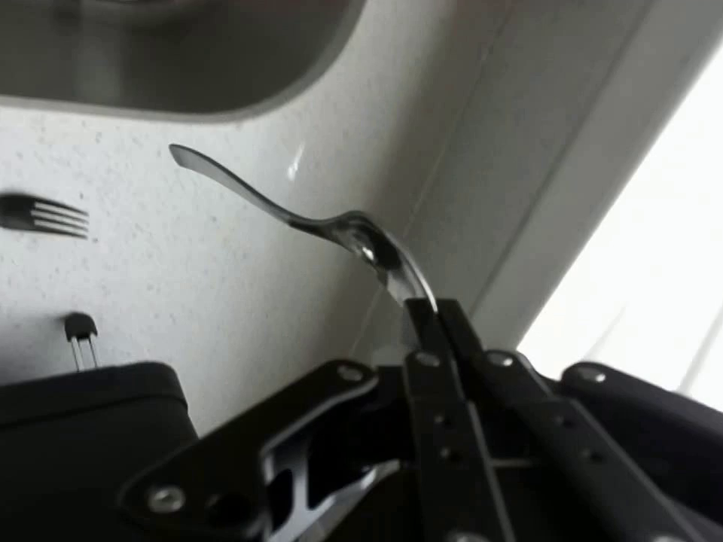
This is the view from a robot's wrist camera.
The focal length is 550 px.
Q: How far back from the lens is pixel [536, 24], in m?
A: 0.419 m
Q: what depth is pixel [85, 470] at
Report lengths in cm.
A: 29.0 cm
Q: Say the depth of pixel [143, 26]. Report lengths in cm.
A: 47.7 cm
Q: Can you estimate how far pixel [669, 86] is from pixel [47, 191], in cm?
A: 38.1 cm
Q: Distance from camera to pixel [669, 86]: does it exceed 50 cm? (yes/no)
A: No
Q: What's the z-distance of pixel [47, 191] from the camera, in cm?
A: 32.0 cm
